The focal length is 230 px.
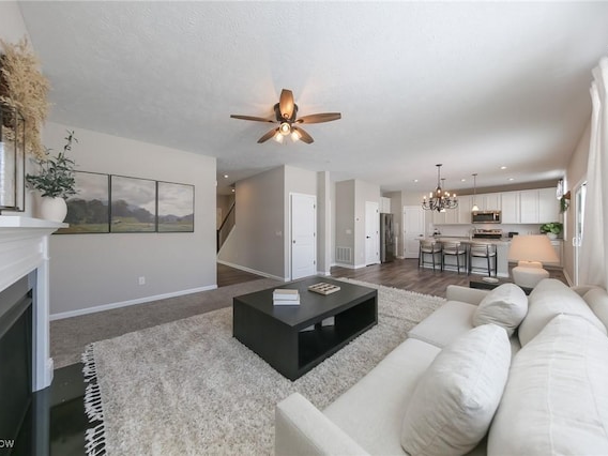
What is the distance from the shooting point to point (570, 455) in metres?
0.51

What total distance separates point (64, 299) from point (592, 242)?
5629 millimetres

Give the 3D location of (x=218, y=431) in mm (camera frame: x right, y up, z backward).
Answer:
(-514, -1222, -1378)

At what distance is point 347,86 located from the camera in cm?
230

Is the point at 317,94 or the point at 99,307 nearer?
the point at 317,94

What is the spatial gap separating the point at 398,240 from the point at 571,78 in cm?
687

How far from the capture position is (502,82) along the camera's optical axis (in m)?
2.30

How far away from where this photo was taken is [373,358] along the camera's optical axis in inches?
83.8

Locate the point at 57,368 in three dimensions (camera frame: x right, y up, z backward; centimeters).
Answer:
(-214, -121, -194)

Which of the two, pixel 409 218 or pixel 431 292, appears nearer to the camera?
pixel 431 292

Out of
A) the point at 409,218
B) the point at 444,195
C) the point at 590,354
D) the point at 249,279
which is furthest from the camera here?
the point at 409,218

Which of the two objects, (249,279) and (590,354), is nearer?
(590,354)

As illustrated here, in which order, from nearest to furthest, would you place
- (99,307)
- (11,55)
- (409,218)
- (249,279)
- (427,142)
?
(11,55) < (99,307) < (427,142) < (249,279) < (409,218)

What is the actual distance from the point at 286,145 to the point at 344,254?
4053mm

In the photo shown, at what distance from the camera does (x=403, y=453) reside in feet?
2.78

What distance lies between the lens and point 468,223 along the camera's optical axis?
8.33 meters

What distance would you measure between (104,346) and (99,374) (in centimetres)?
50

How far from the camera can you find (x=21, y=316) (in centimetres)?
147

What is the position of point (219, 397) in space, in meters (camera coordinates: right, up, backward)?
(-0.61, -1.21, -1.64)

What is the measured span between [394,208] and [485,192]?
301 cm

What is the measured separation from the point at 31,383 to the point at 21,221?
166 centimetres

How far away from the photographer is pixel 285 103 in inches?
86.9

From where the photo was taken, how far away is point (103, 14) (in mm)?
1501
